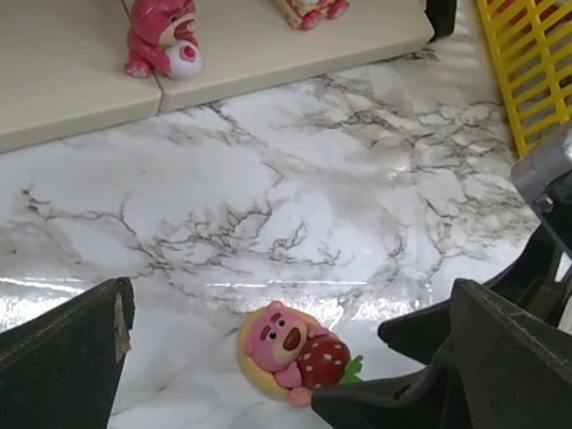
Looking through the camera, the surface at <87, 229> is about 33.4 cm away.
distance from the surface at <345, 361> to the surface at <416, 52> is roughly 28.1 cm
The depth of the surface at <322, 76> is 42.9 cm.
